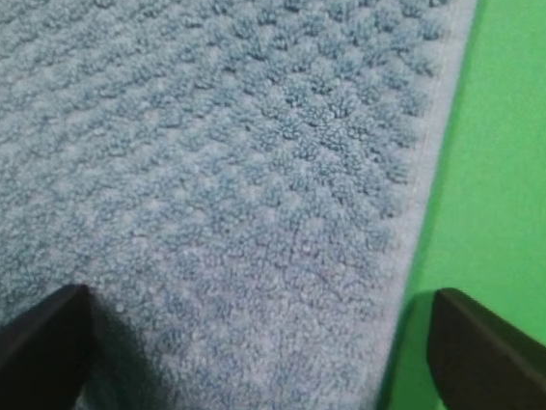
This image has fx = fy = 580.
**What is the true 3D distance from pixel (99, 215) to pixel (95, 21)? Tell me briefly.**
The real-world distance between pixel (99, 215) and pixel (95, 21) is approximately 1.7 in.

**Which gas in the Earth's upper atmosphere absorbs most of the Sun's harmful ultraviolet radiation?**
Ozone absorbs most of the Sun's harmful ultraviolet radiation.

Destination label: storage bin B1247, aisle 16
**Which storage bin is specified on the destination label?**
The label specifies storage bin B1247.

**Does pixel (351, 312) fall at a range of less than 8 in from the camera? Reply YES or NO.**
YES

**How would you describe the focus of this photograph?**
The image is somewhat soft, and the dark shapes at the bottom edge are blurred.

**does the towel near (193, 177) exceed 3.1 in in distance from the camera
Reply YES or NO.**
YES

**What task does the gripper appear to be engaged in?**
Handling a towel

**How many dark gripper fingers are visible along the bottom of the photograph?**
Two

